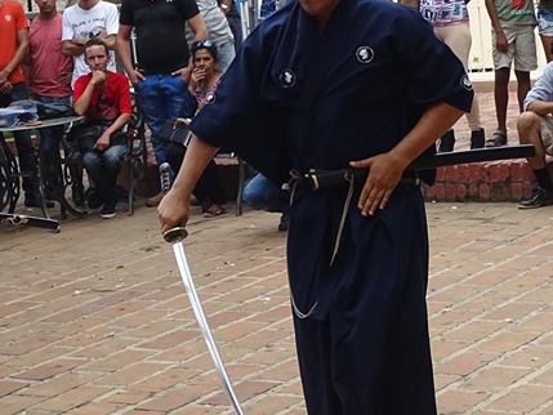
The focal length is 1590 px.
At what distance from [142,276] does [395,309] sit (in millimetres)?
4747

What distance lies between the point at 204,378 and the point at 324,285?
6.67 feet

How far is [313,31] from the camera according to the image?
539 centimetres

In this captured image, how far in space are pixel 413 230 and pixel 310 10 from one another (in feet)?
2.67

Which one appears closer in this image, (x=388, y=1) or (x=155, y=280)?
(x=388, y=1)

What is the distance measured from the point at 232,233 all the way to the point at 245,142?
555cm

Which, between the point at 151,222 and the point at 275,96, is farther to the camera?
the point at 151,222

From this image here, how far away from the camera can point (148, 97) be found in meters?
12.0

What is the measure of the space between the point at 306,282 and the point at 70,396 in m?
2.15

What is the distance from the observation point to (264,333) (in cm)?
805

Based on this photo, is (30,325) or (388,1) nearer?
(388,1)

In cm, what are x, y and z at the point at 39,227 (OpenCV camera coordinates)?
(-182, 15, 1215)

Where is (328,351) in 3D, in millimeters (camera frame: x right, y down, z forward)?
(172, 480, 5354)

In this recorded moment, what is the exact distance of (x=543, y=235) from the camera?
1004cm

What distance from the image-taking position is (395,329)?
208 inches

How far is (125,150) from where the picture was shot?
12.2 meters

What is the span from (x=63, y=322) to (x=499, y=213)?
3.53m

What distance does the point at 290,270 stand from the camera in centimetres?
550

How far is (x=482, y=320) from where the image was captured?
7.92 meters

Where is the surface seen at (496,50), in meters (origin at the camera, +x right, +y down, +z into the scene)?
(1.63, -1.16, 11.87)

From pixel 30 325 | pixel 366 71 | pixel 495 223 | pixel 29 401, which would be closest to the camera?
pixel 366 71

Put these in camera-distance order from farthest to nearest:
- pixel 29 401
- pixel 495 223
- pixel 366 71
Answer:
1. pixel 495 223
2. pixel 29 401
3. pixel 366 71

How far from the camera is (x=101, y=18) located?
41.0 feet
